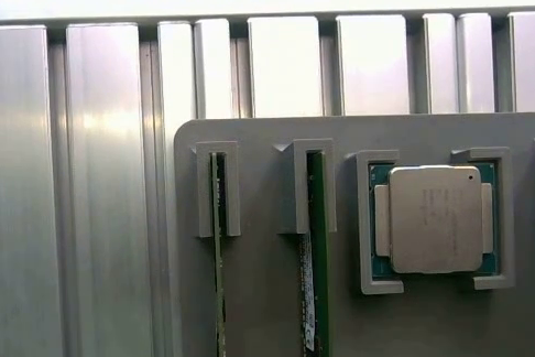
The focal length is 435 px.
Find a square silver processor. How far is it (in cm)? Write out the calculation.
Location: (434, 220)
Edge pixels: (436, 165), (436, 273)
Size in the image = 273 - 165 = 108 px
True size ~ 4.3 cm
Depth = focal length * true size / size in the image = 435 * 4.3 / 108 = 17.3 cm
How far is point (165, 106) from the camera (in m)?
0.189
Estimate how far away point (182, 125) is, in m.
0.189
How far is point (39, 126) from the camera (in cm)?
18.8
